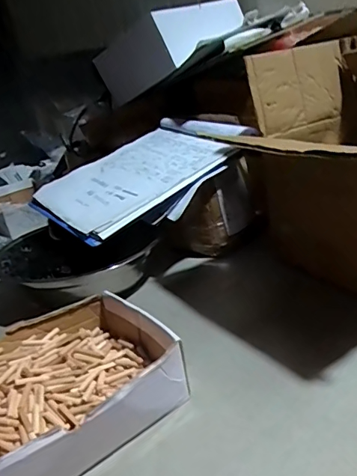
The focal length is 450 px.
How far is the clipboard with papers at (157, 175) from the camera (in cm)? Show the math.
Edges: (63, 229), (251, 127)
Real size: about 35.0 cm
Size in the image = sqrt((251 - 63)^2 + (229 - 127)^2) = 214 px
Depth = focal length * real size / size in the image = 450 * 35.0 / 214 = 73.6 cm
